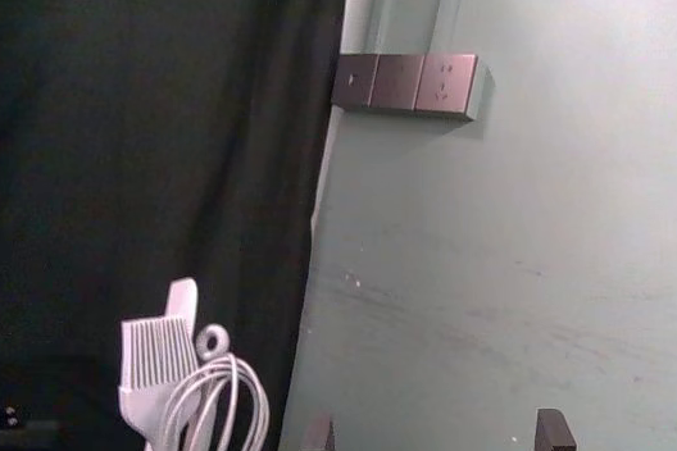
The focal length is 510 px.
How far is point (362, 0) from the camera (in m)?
0.848
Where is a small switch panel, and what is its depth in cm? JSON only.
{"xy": [401, 83], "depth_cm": 77.0}
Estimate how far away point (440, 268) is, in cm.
77.4
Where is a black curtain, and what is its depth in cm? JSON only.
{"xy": [159, 126], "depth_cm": 73.6}
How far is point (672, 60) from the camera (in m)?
0.610
